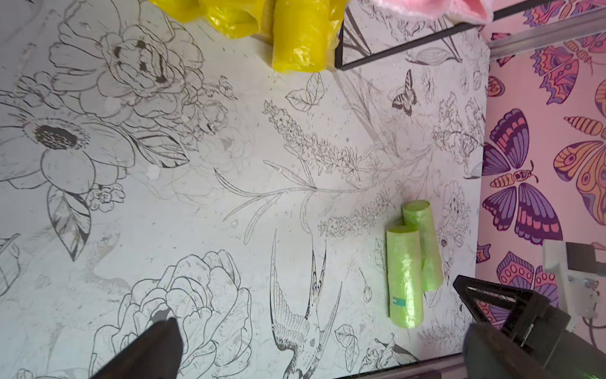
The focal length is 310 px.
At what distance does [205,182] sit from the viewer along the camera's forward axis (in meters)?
0.298

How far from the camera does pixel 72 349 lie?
0.241 metres

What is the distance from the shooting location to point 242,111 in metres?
0.320

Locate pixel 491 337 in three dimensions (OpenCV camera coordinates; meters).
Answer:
(0.057, 0.041, 0.091)

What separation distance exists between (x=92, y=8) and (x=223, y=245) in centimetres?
21.0

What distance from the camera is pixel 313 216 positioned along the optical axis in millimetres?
384

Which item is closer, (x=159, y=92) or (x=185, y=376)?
(x=159, y=92)

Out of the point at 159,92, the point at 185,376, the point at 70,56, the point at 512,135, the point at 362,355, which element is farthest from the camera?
the point at 512,135

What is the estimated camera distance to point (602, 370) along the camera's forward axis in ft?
0.909

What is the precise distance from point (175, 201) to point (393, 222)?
33.6 centimetres

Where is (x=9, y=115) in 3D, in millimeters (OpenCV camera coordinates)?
(-191, -46, 214)

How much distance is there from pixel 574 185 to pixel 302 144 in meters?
0.654

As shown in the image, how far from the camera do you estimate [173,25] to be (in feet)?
0.906

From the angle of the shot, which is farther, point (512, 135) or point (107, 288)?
point (512, 135)

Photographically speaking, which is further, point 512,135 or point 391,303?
point 512,135

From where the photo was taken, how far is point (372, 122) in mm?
459

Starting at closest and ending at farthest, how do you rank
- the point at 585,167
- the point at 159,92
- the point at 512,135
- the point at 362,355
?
the point at 159,92 < the point at 362,355 < the point at 585,167 < the point at 512,135

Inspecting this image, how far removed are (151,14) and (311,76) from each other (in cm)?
18.0

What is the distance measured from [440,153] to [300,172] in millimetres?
365

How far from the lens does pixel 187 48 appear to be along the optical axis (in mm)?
284

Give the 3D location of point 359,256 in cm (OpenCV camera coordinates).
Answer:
(8.1, 8.7, 44.1)

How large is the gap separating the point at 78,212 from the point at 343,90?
1.037 feet

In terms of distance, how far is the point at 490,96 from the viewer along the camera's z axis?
0.812 metres
